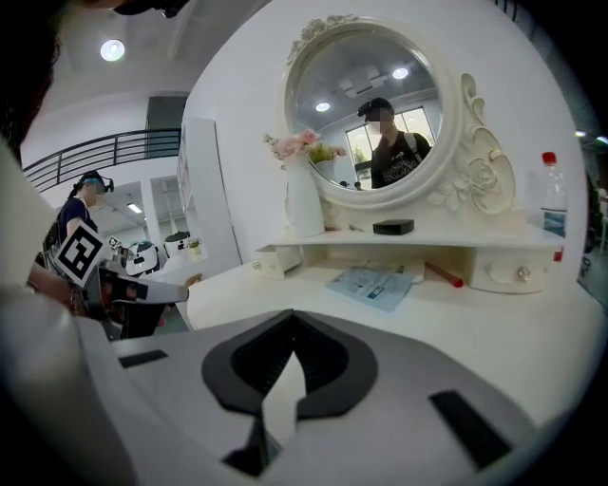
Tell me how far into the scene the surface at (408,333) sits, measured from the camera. Approx. 13.6 cm
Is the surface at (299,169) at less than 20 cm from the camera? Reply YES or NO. NO
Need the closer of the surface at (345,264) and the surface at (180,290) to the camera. The surface at (180,290)
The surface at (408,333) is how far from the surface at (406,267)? Approx. 17.3 cm
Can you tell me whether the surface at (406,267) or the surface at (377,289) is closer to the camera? The surface at (377,289)
